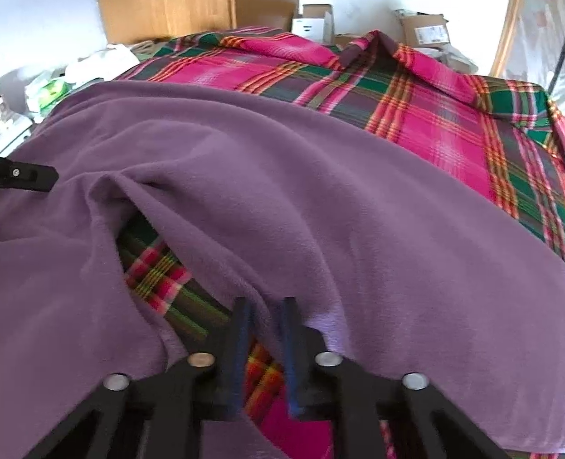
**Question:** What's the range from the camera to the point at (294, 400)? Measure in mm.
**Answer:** I'd say 65 mm.

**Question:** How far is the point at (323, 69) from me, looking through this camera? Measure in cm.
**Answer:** It's about 32.6 cm away.

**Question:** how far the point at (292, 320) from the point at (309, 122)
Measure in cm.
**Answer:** Around 16.2 cm, point to point.

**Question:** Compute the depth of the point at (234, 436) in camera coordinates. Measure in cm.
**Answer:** Roughly 8.8 cm from the viewpoint.

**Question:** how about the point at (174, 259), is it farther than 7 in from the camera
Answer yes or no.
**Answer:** No.

